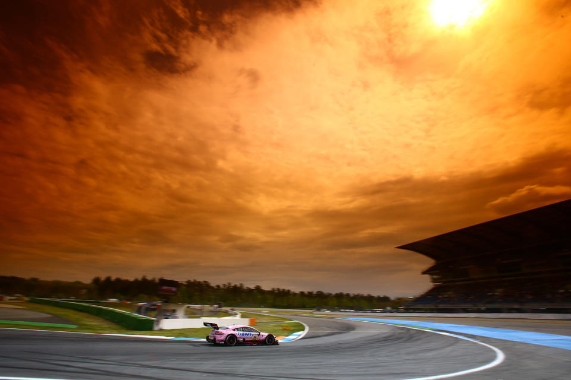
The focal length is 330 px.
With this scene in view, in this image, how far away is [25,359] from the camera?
939 centimetres

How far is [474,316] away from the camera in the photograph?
4012cm

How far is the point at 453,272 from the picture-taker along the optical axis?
59.9 meters

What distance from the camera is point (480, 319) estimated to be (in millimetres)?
35969

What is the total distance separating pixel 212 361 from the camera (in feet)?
33.6

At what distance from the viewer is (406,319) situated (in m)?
42.0

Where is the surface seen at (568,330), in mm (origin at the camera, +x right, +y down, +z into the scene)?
(18019, 8962, 21062)

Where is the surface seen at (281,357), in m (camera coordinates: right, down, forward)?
(-0.13, 5.77, 11.36)

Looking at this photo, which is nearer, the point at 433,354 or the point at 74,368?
the point at 74,368

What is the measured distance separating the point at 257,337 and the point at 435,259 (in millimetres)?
58811

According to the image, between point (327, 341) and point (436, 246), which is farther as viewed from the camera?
point (436, 246)

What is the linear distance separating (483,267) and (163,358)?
186 feet

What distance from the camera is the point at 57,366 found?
28.0 feet

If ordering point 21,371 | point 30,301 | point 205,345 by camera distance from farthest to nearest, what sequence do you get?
1. point 30,301
2. point 205,345
3. point 21,371

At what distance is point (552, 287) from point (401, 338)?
1274 inches

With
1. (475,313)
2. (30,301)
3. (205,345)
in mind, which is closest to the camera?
(205,345)

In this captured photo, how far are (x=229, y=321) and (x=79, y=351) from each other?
1778 centimetres

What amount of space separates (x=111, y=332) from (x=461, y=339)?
20373mm

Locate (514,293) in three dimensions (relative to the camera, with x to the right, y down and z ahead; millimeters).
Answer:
(30525, 13774, 44125)

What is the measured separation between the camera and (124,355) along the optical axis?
10.8 m

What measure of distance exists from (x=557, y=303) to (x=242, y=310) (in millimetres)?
57190

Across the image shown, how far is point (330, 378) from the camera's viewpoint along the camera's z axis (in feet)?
26.5

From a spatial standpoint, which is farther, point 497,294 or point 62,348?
point 497,294
